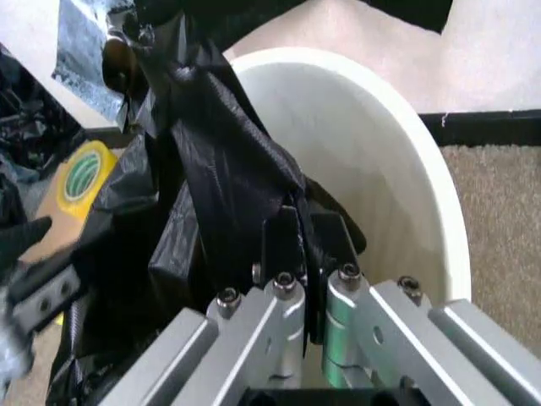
(1) Compare the yellow tape roll at column 79, row 178 with the garbage bag at column 221, row 197: which one is closer to the camera?
Solution: The garbage bag is the nearer one.
(2) If I'm looking through this camera, how far away is point column 43, row 344?
Solution: Approximately 21.1 inches.
(3) how much behind point column 288, row 273 is point column 48, row 167
Solution: 25.2 inches behind.
(4) How much farther from the camera is point column 78, row 208 than point column 422, row 360?
Solution: I'd say 18.0 inches.
(5) At what distance from the camera does point column 525, row 320 appear?
Solution: Close to 13.0 inches.
